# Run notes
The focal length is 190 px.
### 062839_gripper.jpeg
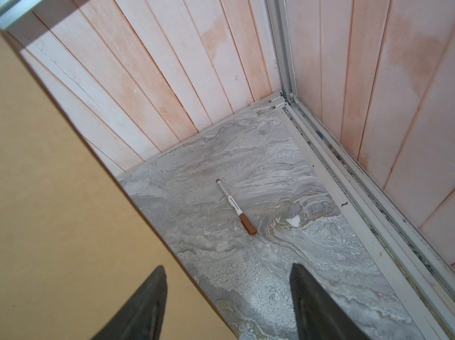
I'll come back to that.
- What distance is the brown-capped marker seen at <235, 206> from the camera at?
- 36.4 cm.
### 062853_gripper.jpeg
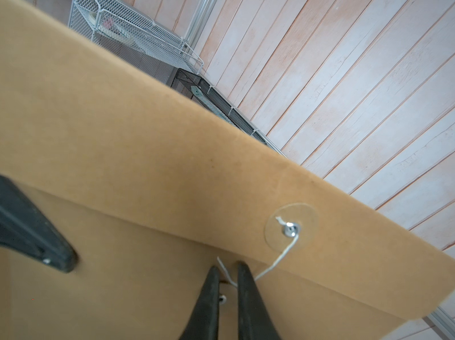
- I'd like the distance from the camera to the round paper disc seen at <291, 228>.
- 9.1 cm.
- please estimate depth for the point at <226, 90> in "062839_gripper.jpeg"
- 50.8 cm.
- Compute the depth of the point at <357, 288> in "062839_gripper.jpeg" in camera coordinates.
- 23.9 cm.
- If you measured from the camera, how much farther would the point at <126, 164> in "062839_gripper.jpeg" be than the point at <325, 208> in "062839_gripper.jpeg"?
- 33.0 cm.
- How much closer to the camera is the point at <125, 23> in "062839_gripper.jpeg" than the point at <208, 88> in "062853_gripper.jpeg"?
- 27.1 cm.
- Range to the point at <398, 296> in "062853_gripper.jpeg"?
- 11.7 cm.
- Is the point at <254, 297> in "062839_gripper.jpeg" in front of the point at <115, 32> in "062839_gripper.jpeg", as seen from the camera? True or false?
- True.
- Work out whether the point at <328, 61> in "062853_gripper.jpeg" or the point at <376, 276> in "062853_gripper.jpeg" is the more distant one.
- The point at <328, 61> in "062853_gripper.jpeg".
